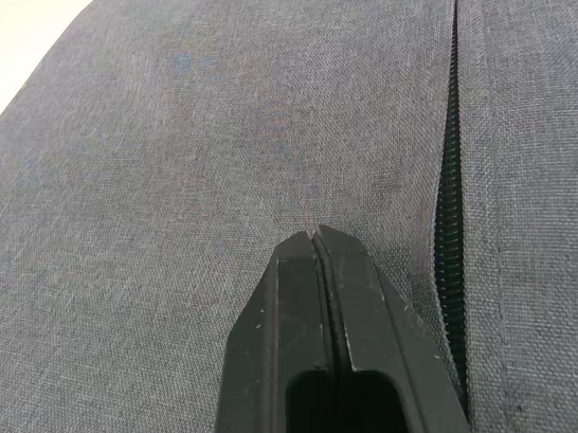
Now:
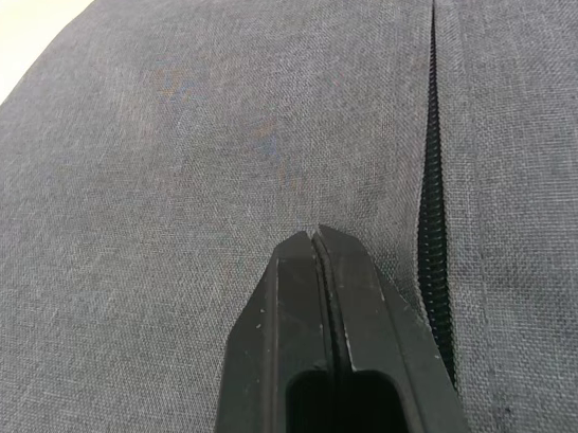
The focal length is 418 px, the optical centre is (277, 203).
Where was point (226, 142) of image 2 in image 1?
[239, 138]
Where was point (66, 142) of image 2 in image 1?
[80, 134]
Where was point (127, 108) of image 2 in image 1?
[141, 101]
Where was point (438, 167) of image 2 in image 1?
[454, 171]
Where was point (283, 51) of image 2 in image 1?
[298, 46]
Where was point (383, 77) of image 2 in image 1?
[400, 76]
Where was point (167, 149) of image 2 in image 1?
[180, 144]
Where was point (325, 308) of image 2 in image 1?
on the gripper
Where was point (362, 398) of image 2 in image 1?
on the gripper
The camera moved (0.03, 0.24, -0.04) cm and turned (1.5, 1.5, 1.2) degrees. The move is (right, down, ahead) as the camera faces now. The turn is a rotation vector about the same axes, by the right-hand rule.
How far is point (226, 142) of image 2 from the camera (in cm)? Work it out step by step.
Same point in image 1: (239, 138)
Lens distortion: small
With the camera's turn undone = (239, 138) rotated by (-1.5, -1.5, -1.2) degrees = (227, 150)
Disparity in y = 150 − 142 = 8 px, too small to triangulate
Depth ≈ 12.1 cm
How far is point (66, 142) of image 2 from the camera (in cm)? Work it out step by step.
Same point in image 1: (80, 134)
Lens distortion: small
With the camera's turn undone = (80, 134) rotated by (-1.5, -1.5, -1.2) degrees = (66, 149)
Disparity in y = 149 − 142 = 7 px, too small to triangulate
Depth ≈ 14.9 cm
